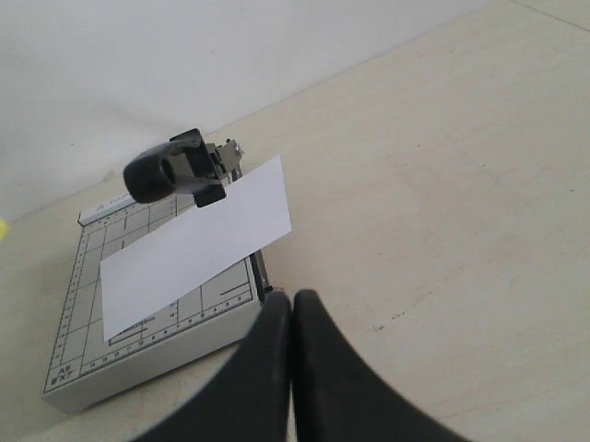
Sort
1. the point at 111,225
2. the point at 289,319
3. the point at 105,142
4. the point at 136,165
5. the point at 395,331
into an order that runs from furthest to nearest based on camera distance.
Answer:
the point at 105,142 → the point at 111,225 → the point at 395,331 → the point at 136,165 → the point at 289,319

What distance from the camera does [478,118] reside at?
1.434 ft

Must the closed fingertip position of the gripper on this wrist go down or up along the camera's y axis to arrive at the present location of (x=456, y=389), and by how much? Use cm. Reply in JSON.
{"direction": "down", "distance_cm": 7.8}

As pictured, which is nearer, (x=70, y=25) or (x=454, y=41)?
(x=70, y=25)

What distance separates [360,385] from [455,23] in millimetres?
617

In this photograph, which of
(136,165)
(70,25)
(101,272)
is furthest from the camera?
(70,25)

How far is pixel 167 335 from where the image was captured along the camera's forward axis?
0.33 metres

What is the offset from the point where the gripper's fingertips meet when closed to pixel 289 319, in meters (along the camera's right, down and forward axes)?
(0.000, -0.006, -0.022)

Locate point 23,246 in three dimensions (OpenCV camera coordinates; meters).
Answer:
(-0.348, 0.057, 0.591)

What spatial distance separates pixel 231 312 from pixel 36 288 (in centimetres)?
30.1

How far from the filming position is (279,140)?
54.7 centimetres

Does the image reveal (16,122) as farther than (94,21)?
Yes

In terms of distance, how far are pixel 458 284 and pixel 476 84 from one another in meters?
0.26

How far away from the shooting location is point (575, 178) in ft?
1.13

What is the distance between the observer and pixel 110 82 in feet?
1.85

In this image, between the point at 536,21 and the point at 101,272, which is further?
the point at 536,21

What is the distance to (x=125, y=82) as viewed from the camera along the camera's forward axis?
0.57m

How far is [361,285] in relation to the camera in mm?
345

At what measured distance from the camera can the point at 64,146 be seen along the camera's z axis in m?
0.60

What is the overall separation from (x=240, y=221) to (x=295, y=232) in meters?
0.05

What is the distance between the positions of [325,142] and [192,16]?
8.65 inches

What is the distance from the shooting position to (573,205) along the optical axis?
328 mm

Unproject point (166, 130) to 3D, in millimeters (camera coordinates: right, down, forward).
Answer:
(-172, -97, 618)

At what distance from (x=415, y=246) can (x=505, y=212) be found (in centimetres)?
7.1

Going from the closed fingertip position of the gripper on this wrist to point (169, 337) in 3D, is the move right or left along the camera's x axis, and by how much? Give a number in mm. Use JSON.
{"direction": "left", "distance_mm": 89}

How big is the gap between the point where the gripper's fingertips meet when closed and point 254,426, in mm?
59

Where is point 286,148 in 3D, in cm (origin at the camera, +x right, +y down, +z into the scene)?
(-0.8, -6.2, 52.8)
